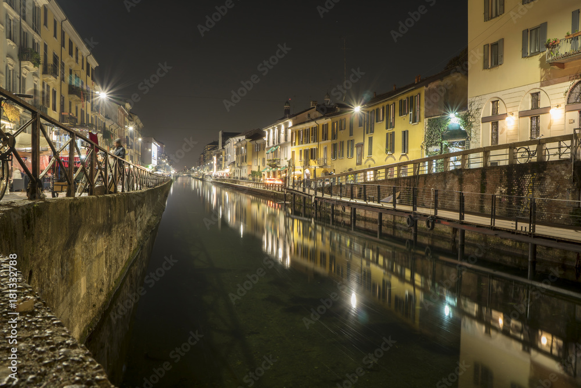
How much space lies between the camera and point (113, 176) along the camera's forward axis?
31.0ft

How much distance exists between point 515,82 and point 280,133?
41783mm

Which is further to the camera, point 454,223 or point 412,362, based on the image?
point 454,223

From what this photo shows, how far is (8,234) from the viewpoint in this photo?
9.87ft

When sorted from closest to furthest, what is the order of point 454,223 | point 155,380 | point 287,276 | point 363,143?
point 155,380 < point 287,276 < point 454,223 < point 363,143

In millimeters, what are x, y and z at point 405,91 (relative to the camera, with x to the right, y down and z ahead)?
(8491, -7528, 28141)

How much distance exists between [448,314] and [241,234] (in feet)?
37.7

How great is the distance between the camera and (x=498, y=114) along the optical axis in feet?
69.0

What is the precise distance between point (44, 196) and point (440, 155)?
17.1 metres

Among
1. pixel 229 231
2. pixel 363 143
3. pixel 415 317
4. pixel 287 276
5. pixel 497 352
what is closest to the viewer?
pixel 497 352

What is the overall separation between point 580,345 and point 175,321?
284 inches

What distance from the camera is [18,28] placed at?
23531mm

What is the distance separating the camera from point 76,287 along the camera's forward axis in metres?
5.14

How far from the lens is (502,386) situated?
17.3ft

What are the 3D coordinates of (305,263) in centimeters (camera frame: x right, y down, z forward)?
(50, 225, 1241)

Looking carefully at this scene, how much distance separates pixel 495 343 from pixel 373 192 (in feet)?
55.1

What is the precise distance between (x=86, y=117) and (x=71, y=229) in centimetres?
4223

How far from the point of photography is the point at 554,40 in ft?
55.7

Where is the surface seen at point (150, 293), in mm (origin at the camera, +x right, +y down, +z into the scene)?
(-3324, 2364, 9094)

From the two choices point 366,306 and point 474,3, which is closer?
point 366,306

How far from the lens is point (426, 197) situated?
18.7 meters

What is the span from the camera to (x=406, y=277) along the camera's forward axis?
35.6ft

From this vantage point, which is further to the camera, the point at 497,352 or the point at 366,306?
the point at 366,306
